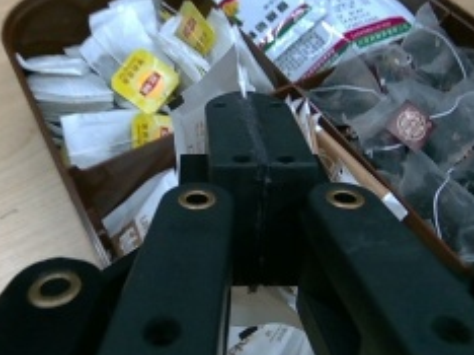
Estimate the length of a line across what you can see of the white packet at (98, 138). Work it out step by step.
True size: about 3.1 cm
Edge pixels: (65, 142), (129, 135)
Apparent size = sqrt((129 - 65)^2 + (142 - 135)^2) = 64 px
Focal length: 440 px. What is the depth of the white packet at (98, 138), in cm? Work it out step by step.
Depth = focal length * true size / apparent size = 440 * 3.1 / 64 = 21.3 cm
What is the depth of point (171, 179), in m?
0.212
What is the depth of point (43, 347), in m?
0.051
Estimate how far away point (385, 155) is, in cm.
20.8
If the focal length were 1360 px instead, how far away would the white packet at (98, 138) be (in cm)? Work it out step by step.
Depth = focal length * true size / apparent size = 1360 * 3.1 / 64 = 65.9 cm
